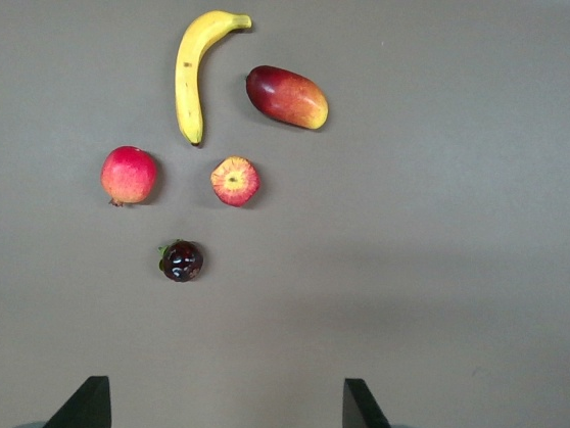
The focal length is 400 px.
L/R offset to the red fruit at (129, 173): 0.155 m left
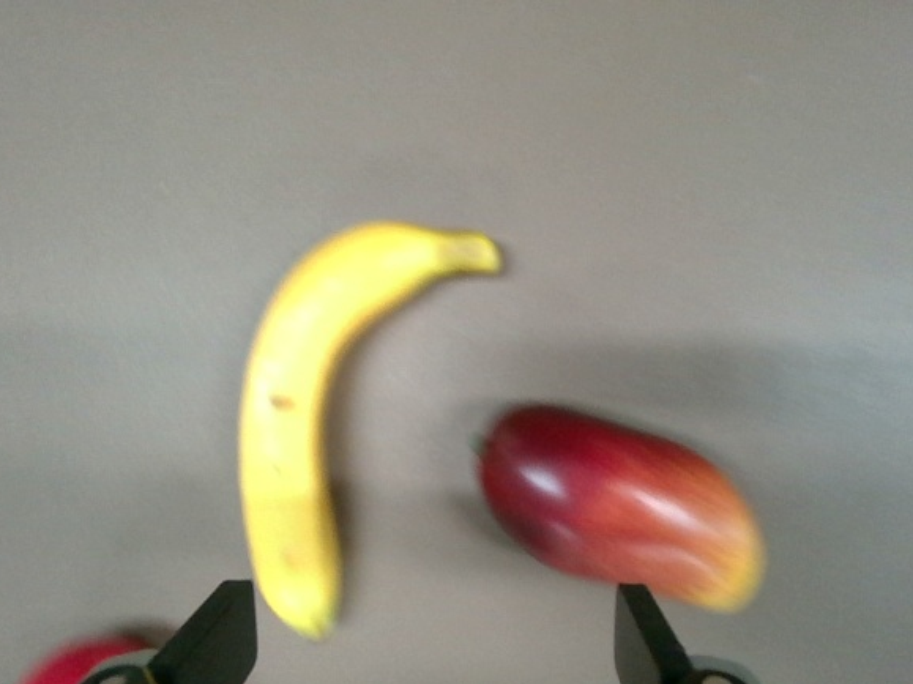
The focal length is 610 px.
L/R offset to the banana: 0.032 m left
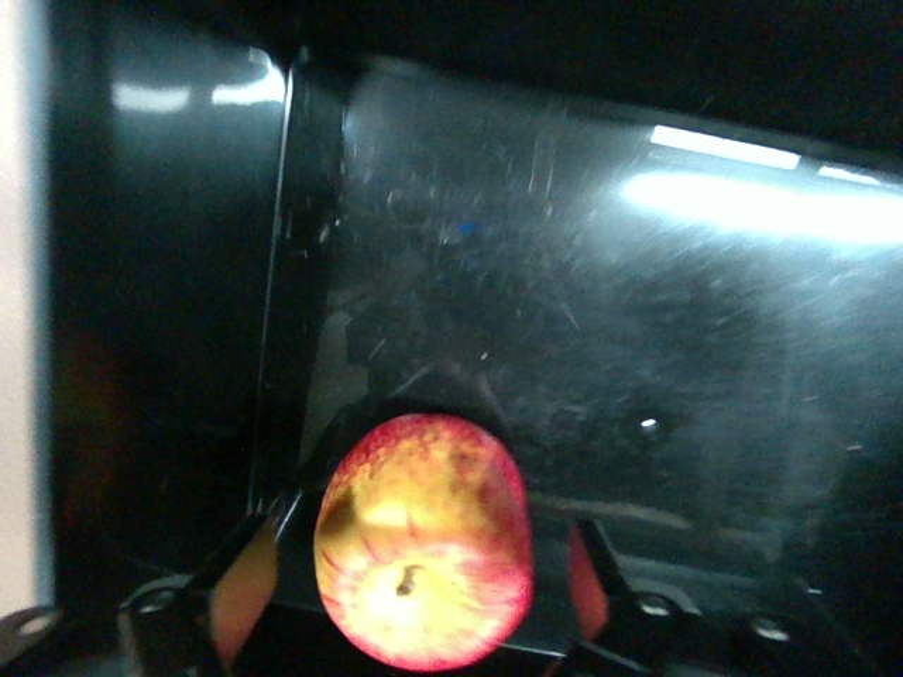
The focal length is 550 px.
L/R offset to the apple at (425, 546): 0.002 m right
